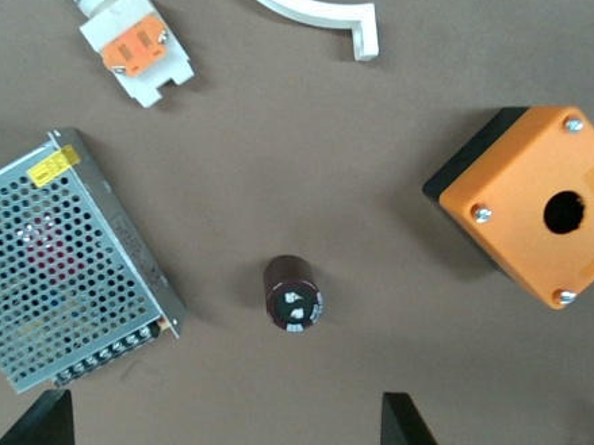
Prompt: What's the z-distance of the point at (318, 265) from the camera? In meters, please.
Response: roughly 0.322 meters

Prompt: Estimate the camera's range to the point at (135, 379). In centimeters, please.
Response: roughly 32.8 centimeters

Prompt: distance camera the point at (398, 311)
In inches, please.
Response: roughly 13.2 inches

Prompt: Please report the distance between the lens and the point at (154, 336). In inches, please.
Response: roughly 11.5 inches

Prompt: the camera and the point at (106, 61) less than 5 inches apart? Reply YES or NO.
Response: NO

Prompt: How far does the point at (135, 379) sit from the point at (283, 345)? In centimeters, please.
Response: roughly 9.7 centimeters

